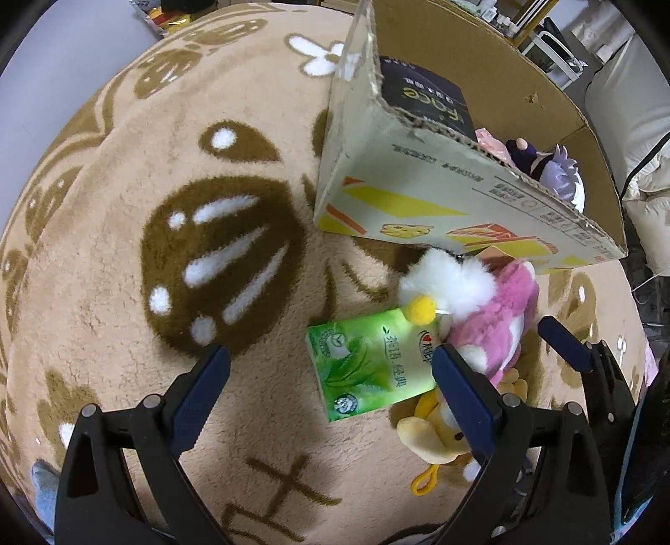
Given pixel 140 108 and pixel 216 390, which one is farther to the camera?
pixel 140 108

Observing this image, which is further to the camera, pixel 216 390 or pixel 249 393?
pixel 249 393

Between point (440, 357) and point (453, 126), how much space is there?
97 mm

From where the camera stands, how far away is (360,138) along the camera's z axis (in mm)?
69

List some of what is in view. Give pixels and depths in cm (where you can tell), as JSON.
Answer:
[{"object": "dark tissue pack", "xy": [423, 97], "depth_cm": 8.3}, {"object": "white-and-purple plush", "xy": [557, 172]}, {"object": "yellow pompom", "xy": [421, 310], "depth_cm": 12.5}, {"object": "green tissue pack", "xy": [369, 360], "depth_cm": 12.6}]

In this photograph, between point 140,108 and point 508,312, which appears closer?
point 508,312

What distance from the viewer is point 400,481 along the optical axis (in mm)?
145

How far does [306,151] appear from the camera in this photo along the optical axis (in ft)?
0.546

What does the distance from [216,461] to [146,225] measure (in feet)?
0.535

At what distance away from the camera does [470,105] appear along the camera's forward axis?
0.568 ft

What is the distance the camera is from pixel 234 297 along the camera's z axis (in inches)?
5.81

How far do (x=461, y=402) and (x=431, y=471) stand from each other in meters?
0.136

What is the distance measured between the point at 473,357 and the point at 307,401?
10.2 cm

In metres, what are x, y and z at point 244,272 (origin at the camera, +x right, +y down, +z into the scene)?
(-0.053, -0.001, 0.150)

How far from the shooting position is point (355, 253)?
6.58 inches

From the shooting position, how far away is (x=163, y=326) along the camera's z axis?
0.133 metres

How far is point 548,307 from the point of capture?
20.3 centimetres

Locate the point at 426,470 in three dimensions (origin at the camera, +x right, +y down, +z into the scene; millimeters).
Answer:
(76, 156, 151)
